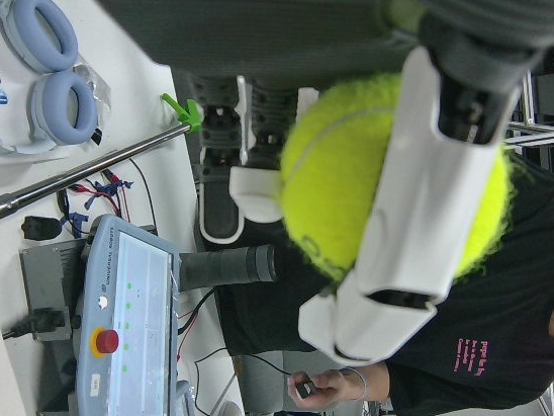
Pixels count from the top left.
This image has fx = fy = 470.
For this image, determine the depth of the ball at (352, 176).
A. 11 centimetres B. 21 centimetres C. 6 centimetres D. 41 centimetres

A. 11 centimetres

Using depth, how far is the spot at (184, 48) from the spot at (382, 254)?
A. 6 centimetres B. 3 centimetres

A. 6 centimetres

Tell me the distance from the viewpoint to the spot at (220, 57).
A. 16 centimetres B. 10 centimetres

B. 10 centimetres

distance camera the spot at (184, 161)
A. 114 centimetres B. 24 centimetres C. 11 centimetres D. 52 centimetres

A. 114 centimetres

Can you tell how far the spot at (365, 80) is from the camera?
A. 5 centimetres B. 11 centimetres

B. 11 centimetres

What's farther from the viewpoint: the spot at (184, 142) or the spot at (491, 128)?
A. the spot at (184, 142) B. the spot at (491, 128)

A. the spot at (184, 142)

